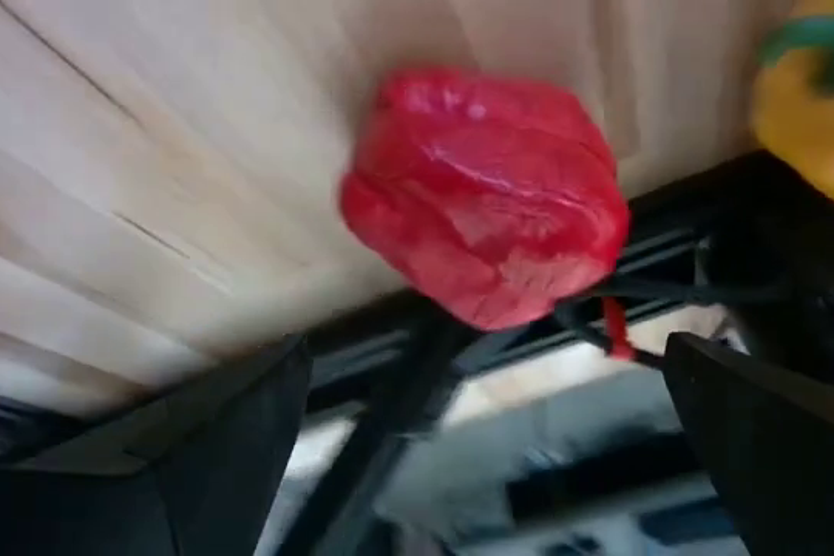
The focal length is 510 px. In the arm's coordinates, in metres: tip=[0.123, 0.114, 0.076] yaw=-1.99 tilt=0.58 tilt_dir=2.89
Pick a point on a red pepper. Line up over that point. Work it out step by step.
Red pepper: at (484, 203)
Where the gripper would land: (474, 210)
Gap right in the picture ≈ 0.003 m
Gap up in the picture ≈ 0.001 m
Picture right, in the arm's axes = (cos(yaw), sin(yaw)) = (cos(-1.99), sin(-1.99)) = (-0.407, -0.913)
Picture up, in the arm's axes = (-sin(yaw), cos(yaw)) = (0.913, -0.407)
Move = gap right × picture right + gap up × picture up = 0.003 × (-0.407, -0.913) + 0.001 × (0.913, -0.407) = (0.000, -0.003) m
New position = tip + move = (0.123, 0.114) + (0.000, -0.003) = (0.123, 0.111) m
Length of the move = √(0.000² + (-0.003)²) = 0.003 m
Already lined up (within 0.02 m)? 0.003 < 0.02, so yes
